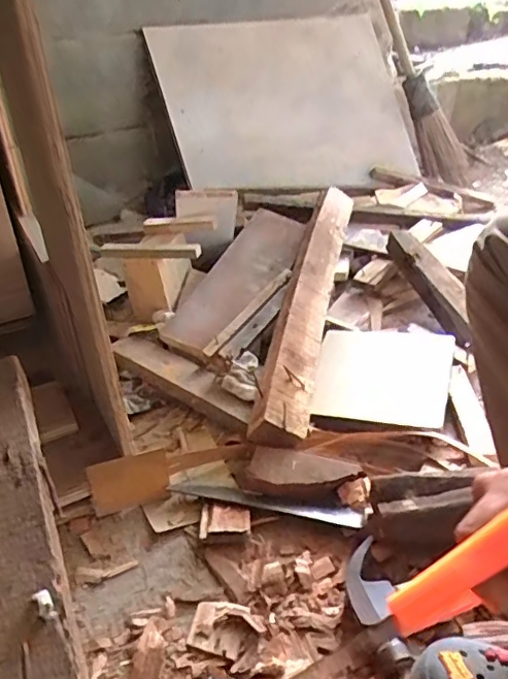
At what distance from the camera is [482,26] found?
7.105 feet

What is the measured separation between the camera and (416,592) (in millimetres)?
302

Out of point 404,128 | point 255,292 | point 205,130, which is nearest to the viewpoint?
point 255,292

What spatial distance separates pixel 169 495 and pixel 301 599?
0.699ft

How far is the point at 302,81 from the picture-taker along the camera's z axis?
1.529 meters

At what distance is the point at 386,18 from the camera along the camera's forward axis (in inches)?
63.48

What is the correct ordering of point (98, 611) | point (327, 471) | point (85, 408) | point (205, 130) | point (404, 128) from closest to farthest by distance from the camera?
point (98, 611), point (327, 471), point (85, 408), point (205, 130), point (404, 128)

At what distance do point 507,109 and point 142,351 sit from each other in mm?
1585

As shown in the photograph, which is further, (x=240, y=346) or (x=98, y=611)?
(x=240, y=346)

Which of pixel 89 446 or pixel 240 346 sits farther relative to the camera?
pixel 240 346

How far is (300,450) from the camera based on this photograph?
0.723 meters

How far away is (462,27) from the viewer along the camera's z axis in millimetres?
2139

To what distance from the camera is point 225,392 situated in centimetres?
82.0

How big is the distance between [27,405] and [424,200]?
1140mm

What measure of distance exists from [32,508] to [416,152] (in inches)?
55.48

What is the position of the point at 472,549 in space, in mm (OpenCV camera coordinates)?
(116, 111, 306)

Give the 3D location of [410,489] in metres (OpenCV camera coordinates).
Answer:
(0.170, 0.163, 0.629)

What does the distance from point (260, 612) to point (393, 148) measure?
1284 mm

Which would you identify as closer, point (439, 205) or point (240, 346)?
point (240, 346)

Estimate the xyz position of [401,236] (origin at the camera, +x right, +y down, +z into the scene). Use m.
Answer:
(0.281, -0.195, 1.113)

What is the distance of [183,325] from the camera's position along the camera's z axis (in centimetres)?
91.2

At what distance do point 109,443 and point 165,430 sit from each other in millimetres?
81

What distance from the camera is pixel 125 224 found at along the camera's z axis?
4.448 feet
